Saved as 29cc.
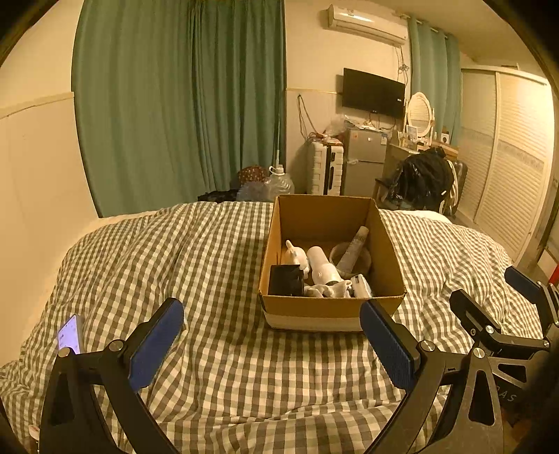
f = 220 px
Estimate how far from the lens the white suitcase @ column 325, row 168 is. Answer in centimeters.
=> approximately 177.0 cm
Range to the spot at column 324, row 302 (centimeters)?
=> approximately 23.5 cm
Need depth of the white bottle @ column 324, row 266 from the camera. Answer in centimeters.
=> approximately 33.6 cm
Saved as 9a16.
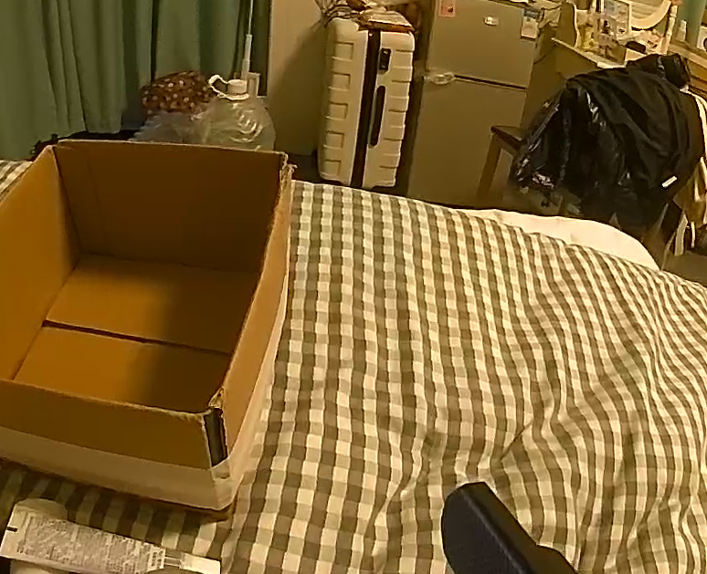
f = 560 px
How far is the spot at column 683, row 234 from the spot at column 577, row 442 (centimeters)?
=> approximately 226.6 cm
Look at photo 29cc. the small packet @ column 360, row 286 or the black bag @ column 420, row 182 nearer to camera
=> the small packet
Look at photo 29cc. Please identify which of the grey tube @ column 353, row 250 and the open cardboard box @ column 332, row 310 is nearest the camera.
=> the open cardboard box
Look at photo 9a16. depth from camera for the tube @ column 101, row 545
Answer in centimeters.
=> approximately 24.2 cm
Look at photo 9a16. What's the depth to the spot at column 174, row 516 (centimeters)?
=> approximately 29.3 cm
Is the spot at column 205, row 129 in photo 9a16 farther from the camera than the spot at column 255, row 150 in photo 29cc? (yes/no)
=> no
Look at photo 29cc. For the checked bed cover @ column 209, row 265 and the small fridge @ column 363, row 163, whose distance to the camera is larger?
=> the small fridge
